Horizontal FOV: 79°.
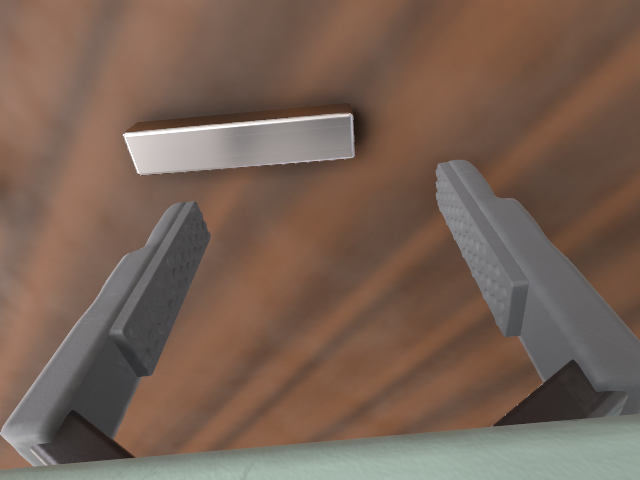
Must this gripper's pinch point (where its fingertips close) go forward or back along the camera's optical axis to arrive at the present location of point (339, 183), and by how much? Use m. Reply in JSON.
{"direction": "forward", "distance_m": 0.054}

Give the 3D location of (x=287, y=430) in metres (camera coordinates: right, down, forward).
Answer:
(-0.026, 0.152, 0.311)

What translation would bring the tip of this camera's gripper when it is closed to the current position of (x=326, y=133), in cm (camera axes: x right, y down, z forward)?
(0.4, -3.0, 2.4)

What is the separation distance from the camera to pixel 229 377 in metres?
0.274

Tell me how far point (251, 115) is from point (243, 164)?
0.068ft

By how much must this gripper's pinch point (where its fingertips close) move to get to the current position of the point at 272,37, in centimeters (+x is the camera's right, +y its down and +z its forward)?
(-1.8, -6.7, 1.9)

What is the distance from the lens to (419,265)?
215 mm

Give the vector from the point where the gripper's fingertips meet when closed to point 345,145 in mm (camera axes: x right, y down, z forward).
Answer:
(12, -26, 27)

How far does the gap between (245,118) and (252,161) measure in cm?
1.8

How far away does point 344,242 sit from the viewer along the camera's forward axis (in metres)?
0.208

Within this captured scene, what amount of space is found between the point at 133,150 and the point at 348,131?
9.1 cm

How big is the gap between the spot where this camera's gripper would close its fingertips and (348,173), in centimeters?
5.6

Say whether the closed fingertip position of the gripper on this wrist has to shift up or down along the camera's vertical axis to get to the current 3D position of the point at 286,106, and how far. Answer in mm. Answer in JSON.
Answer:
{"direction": "up", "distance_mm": 45}

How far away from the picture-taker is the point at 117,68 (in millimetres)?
161

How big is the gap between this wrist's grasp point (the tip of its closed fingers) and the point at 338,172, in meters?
0.055

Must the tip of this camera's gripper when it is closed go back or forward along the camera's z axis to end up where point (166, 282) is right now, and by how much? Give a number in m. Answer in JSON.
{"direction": "back", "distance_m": 0.028}

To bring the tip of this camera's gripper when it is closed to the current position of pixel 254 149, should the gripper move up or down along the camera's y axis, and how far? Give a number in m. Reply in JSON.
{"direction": "up", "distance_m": 0.025}

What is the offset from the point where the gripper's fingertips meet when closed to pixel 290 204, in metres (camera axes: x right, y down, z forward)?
(-0.014, -0.005, 0.061)

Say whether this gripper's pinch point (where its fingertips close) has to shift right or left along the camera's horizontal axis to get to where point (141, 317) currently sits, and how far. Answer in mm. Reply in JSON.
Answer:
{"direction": "left", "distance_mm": 41}

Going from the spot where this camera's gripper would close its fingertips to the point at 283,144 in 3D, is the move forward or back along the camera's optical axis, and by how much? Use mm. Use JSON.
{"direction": "forward", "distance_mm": 27}
